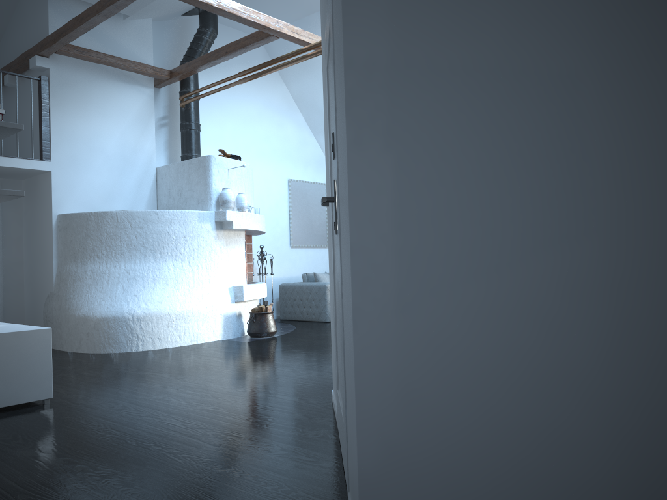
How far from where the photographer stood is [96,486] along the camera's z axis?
92.0 inches

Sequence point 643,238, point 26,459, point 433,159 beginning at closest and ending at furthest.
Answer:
point 643,238 → point 433,159 → point 26,459

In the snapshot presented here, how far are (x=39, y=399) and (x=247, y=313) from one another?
389 centimetres

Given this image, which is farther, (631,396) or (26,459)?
(26,459)

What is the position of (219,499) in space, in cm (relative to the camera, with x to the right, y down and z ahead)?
(-43, 94, 216)

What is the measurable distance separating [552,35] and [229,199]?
621cm

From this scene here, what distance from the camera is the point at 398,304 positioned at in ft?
4.84

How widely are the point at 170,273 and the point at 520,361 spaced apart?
597cm

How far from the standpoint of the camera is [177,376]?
15.5 ft

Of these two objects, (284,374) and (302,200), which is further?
(302,200)

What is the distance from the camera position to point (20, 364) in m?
3.74

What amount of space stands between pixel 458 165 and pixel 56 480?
2.14m

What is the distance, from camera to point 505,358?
128 centimetres

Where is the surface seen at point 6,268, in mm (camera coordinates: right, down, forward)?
(-4158, 236, 7338)

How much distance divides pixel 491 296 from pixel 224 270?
20.4 feet

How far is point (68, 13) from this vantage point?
7.17 metres

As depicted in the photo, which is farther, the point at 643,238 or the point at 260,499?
the point at 260,499

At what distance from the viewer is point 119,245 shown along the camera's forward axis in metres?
6.72

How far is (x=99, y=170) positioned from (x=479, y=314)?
7002 mm

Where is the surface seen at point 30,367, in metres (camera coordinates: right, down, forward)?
(-1.99, 0.77, 3.79)

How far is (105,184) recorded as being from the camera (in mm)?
7428

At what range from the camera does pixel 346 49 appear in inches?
62.6

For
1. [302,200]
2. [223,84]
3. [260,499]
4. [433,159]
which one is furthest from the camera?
[302,200]
